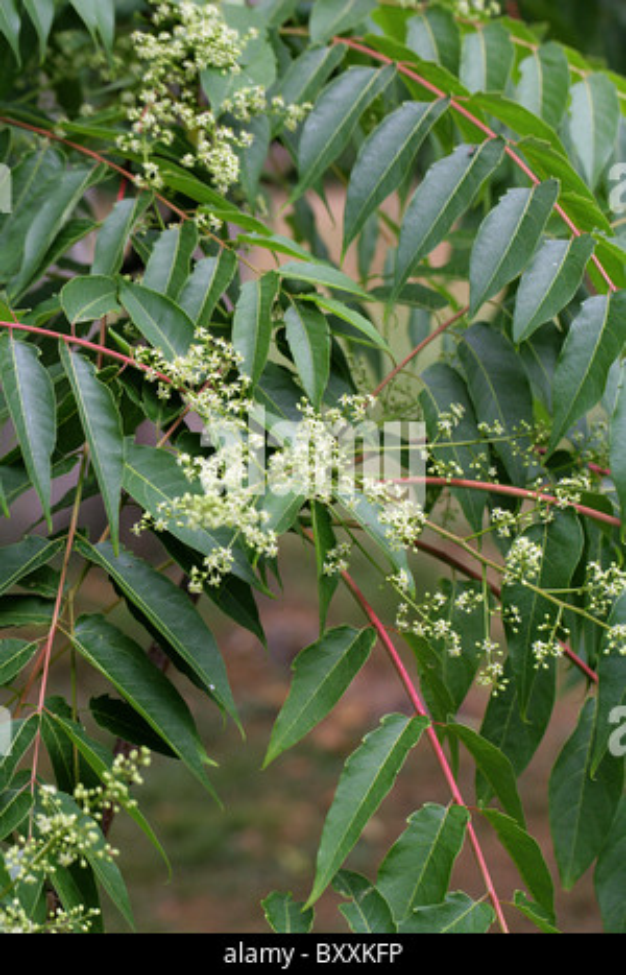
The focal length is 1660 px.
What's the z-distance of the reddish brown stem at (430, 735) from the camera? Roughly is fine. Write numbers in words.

Eighty-one centimetres.

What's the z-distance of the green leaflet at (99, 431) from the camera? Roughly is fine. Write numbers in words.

Seventy-seven centimetres.

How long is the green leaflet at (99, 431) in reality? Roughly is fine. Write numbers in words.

Ten centimetres.

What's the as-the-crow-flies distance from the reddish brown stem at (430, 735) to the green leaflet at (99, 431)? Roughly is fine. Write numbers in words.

Twenty-two centimetres.

